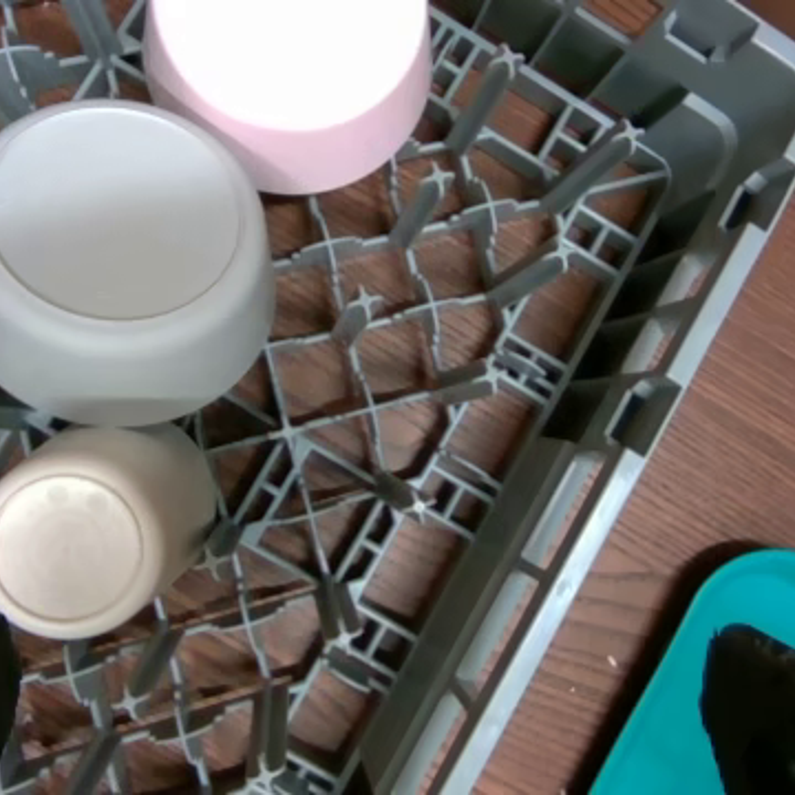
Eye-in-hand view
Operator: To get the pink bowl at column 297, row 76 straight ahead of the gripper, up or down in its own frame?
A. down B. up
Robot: B.
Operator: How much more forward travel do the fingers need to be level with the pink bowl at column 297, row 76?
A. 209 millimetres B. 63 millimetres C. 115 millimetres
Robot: A.
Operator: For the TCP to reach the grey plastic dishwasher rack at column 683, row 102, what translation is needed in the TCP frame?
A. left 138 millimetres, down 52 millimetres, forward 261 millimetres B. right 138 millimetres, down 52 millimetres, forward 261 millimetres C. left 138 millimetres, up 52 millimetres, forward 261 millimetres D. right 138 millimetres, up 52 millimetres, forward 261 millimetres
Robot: D.
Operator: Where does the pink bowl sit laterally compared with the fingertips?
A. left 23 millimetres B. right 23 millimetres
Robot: A.
